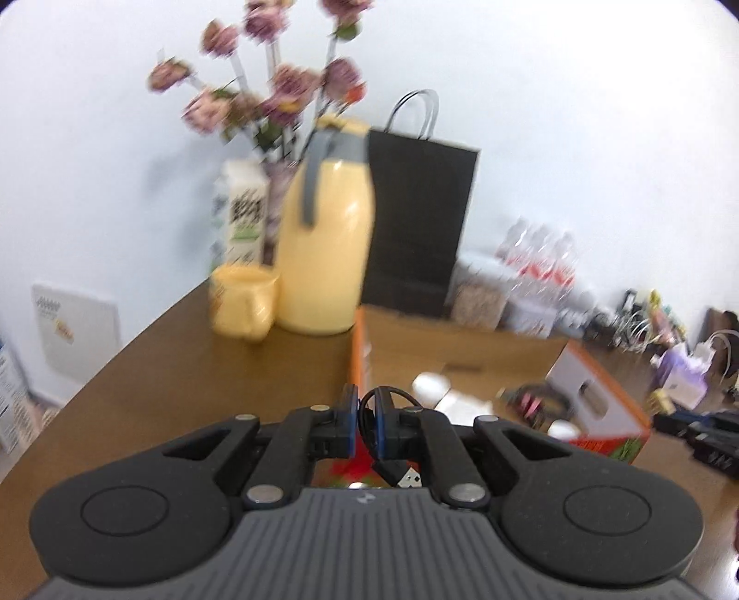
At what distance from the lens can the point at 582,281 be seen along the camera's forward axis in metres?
0.702

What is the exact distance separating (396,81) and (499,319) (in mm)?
522

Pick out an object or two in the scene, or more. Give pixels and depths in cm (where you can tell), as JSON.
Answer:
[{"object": "short black USB cable", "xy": [393, 466]}, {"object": "open red cardboard box", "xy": [601, 416], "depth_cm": 35.3}]

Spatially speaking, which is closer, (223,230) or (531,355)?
(531,355)

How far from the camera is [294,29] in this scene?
542 mm

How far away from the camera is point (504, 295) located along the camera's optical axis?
0.616m

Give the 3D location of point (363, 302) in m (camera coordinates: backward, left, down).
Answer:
(-0.640, 0.006, -0.012)

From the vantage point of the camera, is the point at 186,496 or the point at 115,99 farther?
the point at 115,99

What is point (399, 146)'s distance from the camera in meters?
0.553

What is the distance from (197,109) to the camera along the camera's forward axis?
0.396 metres

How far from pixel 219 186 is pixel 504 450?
1.880 ft

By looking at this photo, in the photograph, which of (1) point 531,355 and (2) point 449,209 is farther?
(2) point 449,209

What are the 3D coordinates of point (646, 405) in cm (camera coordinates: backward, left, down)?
(-44.3, -49.4, 17.2)

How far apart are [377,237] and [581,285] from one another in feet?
1.634

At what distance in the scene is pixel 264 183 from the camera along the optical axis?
53.1 centimetres

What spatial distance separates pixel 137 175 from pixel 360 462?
805 mm

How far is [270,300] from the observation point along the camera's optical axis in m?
0.461

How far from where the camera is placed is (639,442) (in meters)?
0.262
